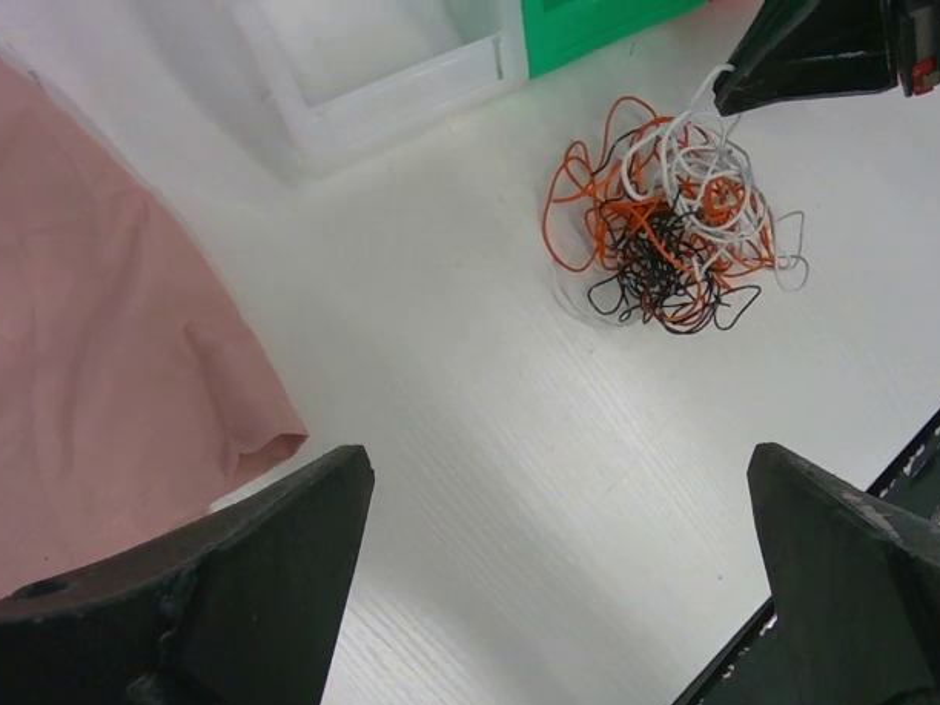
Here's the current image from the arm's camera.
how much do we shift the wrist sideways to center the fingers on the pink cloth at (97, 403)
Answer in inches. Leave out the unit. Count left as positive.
+7.6
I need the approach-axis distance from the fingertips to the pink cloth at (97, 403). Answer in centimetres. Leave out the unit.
8.5
